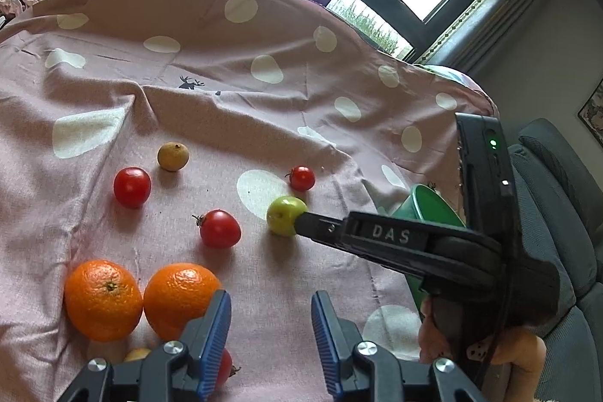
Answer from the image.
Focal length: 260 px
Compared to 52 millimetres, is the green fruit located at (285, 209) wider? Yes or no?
No
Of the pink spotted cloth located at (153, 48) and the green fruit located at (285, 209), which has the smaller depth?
Pretty sure it's the green fruit.
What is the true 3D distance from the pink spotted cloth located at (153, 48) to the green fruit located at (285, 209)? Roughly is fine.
I get 37 centimetres.
